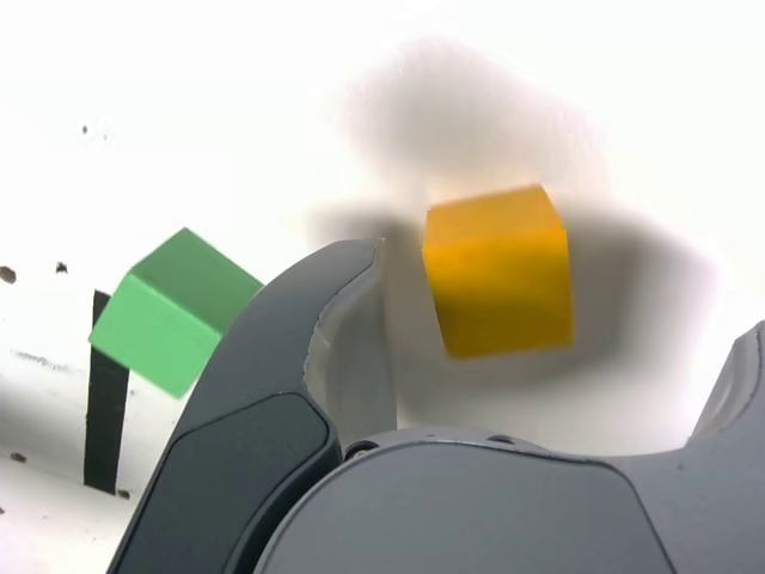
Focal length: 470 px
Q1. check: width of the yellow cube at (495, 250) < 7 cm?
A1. Yes

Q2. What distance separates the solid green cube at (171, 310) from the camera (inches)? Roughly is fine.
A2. Estimated at 6 in.

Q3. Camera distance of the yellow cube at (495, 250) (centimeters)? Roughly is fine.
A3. That's 13 cm.

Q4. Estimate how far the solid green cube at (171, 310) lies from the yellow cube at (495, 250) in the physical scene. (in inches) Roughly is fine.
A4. I'd say 4 in.

